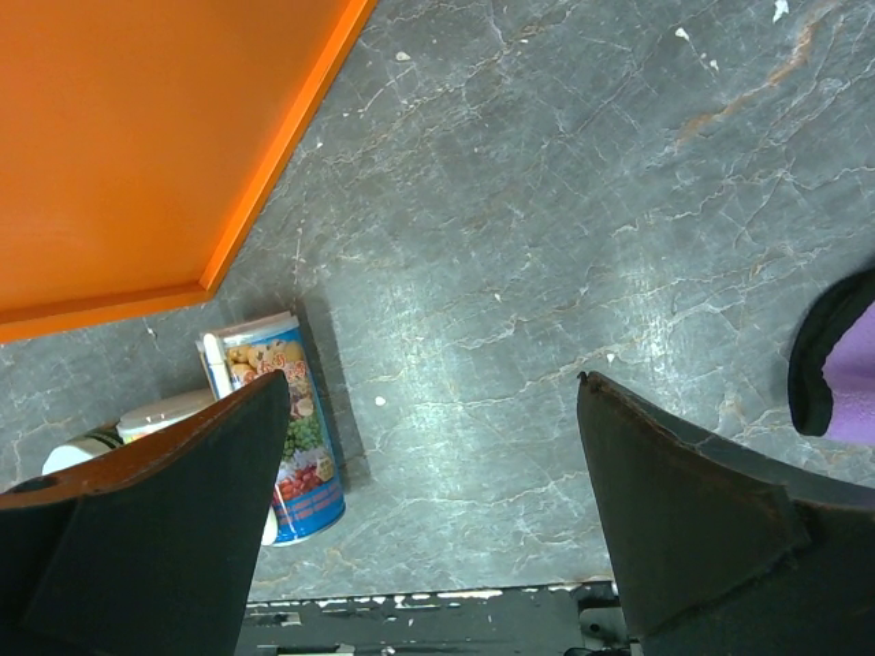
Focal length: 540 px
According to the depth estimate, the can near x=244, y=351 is 32.3 centimeters from the camera.
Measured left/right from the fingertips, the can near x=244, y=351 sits 11.5 centimeters left.
